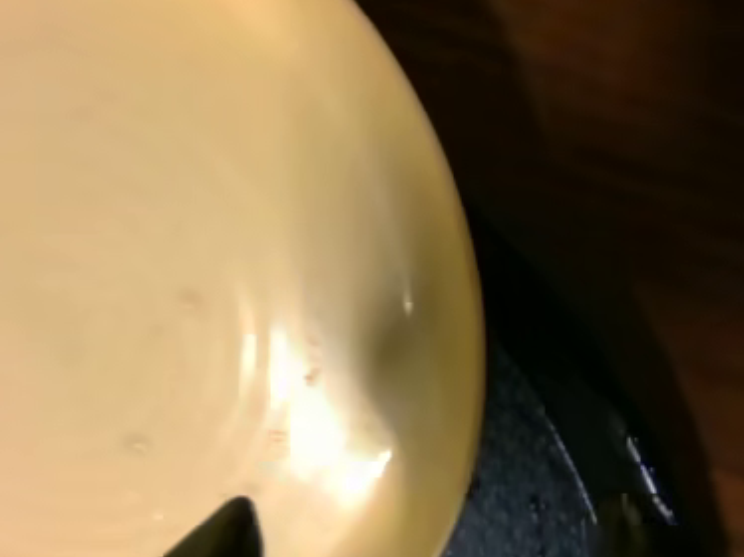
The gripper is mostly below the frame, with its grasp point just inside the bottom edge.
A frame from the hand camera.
left shift needed to align gripper with the yellow plate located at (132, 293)? -> Yes
Could you estimate how far the yellow plate is from the camera? A rough figure will do. -> About 14 cm
To point directly at the yellow plate, which way does the arm need to shift in the wrist camera view, upward or downward? -> Up
